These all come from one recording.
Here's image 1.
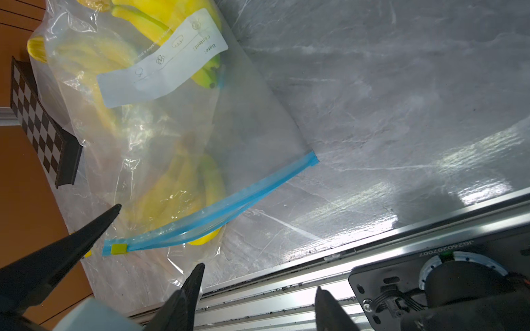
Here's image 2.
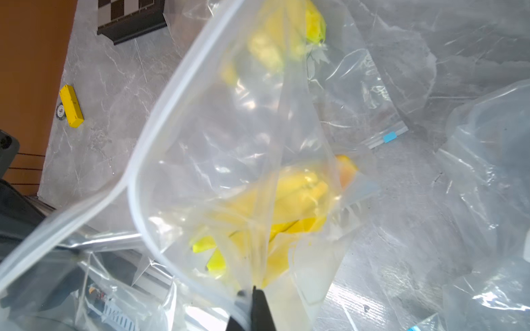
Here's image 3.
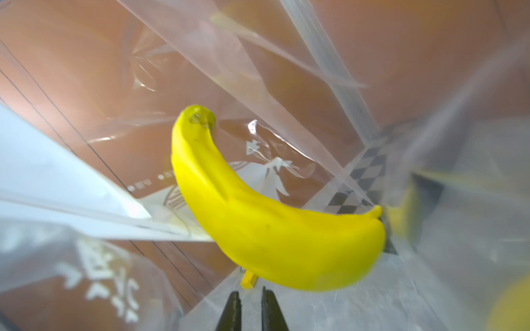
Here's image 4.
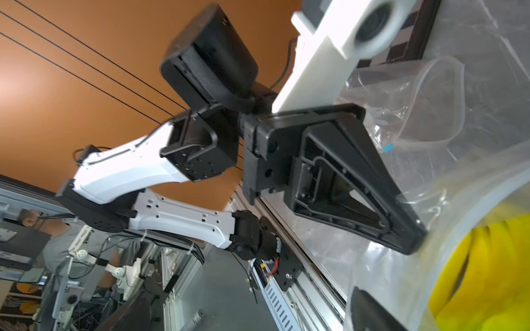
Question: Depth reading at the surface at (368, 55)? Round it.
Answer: 13 centimeters

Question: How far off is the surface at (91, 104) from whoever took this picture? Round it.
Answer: 57 centimeters

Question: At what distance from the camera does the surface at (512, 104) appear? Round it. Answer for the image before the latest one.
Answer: 42 centimeters

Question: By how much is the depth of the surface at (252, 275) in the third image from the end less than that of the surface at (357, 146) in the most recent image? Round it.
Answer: 4 centimeters

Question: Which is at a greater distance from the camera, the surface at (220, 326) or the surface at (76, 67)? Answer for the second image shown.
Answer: The surface at (76, 67)

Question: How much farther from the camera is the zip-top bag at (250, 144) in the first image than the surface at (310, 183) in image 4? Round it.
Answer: 15 centimeters

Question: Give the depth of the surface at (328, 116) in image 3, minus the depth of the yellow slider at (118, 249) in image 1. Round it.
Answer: 49 centimeters

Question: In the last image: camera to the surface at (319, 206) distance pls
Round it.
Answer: 16 centimeters

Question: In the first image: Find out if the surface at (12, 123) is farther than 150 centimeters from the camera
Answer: No

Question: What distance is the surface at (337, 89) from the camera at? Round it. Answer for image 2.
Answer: 33 centimeters

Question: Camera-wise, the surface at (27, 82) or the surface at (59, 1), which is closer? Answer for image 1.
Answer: The surface at (59, 1)

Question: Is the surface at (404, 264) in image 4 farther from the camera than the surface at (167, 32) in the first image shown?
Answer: No

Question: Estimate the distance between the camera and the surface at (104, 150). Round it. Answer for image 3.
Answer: 53 centimeters

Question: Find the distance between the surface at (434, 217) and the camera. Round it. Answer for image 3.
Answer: 34 centimeters

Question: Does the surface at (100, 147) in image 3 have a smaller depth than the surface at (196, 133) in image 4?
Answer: No

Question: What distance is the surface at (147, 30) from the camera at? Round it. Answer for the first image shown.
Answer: 25 centimeters

